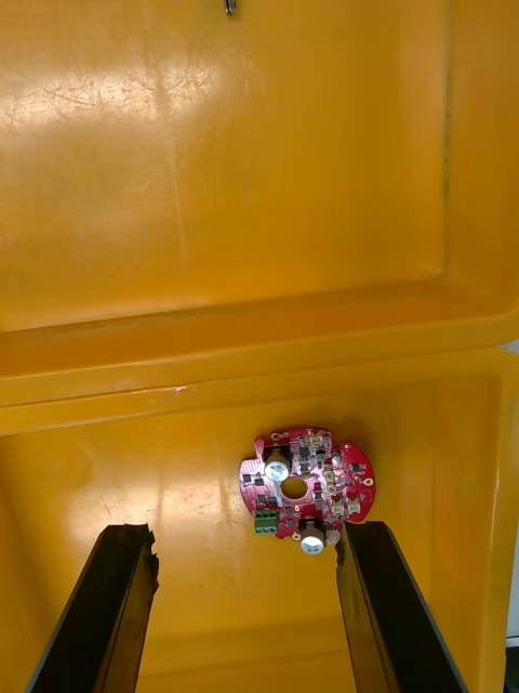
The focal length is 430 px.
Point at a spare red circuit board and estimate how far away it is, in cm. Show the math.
Location: (307, 496)
Edge pixels: (242, 461), (367, 513)
Apparent size = sqrt((367 - 242)^2 + (513 - 461)^2) = 135 px
True size ≈ 9.2 cm
Distance = focal length * true size / apparent size = 430 * 9.2 / 135 = 29.3 cm
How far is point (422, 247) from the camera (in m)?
0.25
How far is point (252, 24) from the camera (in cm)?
21.0
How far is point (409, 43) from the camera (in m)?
0.21
